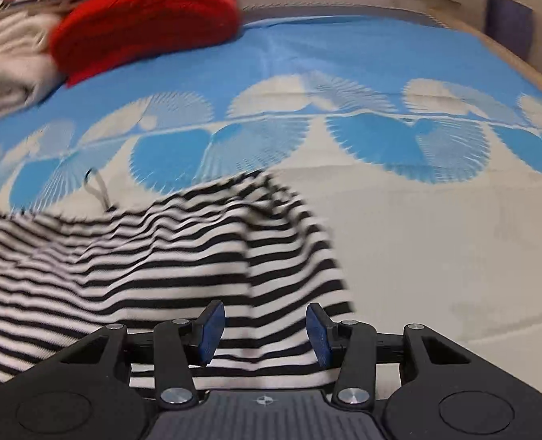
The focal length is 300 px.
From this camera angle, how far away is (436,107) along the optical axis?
17.24 inches

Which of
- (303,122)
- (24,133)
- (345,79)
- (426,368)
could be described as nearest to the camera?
(426,368)

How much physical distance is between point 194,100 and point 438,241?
1.503 ft

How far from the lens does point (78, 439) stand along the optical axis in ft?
0.115

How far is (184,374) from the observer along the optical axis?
6.3 cm

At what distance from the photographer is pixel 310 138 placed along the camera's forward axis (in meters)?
0.395

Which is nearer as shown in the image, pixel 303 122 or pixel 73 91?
pixel 303 122

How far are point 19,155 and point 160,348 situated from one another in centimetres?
73.1

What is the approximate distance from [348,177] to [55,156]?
1.731ft

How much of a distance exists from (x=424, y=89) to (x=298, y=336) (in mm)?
514

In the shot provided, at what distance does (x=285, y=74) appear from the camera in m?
0.544

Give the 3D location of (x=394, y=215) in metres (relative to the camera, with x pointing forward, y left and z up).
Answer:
(0.298, -0.129, 0.005)

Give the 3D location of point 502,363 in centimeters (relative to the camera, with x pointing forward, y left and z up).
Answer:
(18.1, -20.3, -12.0)

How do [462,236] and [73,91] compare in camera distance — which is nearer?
[462,236]

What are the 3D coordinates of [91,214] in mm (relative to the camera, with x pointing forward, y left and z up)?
(340, 230, 10)

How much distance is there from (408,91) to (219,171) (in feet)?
1.241

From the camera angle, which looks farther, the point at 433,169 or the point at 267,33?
the point at 267,33

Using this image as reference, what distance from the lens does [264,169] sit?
1.190ft

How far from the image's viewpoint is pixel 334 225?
297mm

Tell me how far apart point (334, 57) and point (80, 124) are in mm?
574

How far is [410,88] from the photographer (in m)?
0.484

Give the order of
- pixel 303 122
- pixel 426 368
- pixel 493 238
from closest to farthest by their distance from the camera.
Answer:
pixel 426 368
pixel 493 238
pixel 303 122

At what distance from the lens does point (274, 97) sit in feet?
1.586
